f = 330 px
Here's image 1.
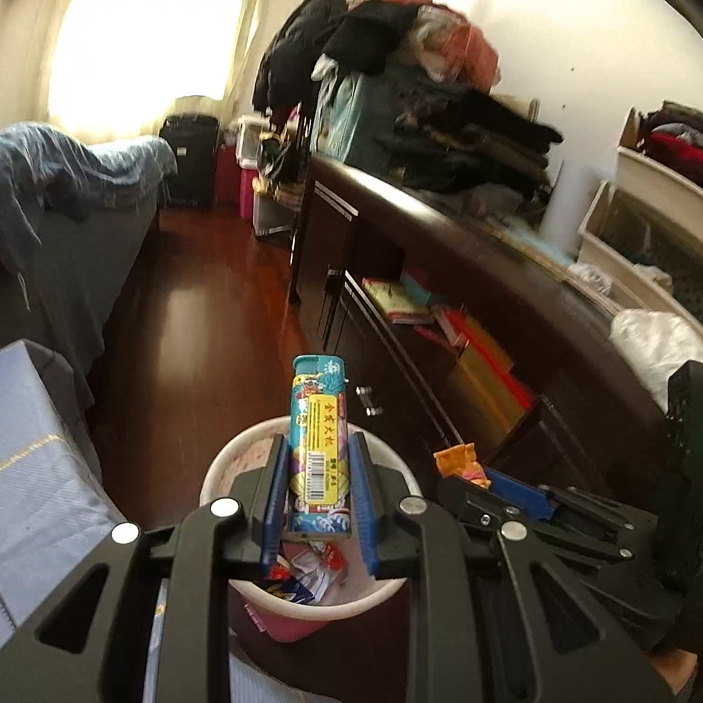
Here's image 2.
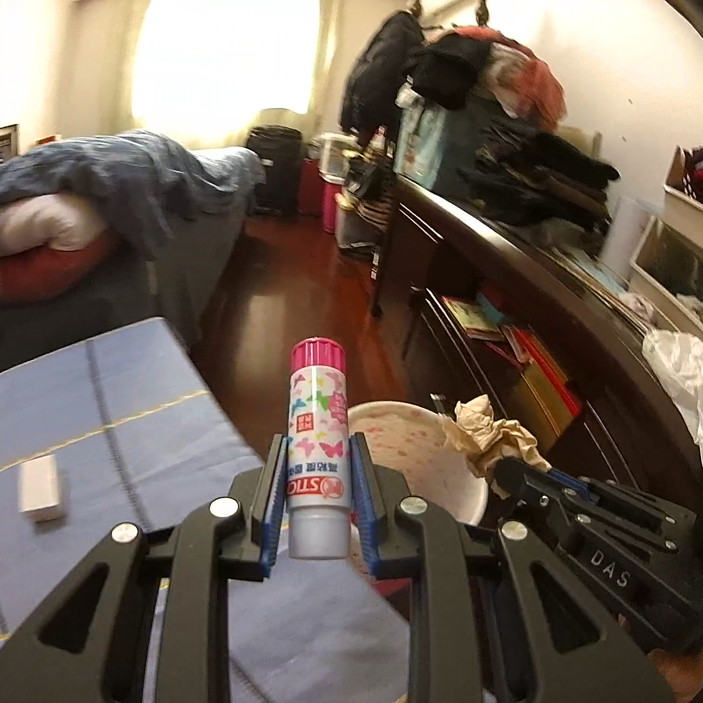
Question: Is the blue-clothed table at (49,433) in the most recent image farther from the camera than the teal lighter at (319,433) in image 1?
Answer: yes

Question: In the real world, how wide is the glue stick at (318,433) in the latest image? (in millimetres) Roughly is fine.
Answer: 21

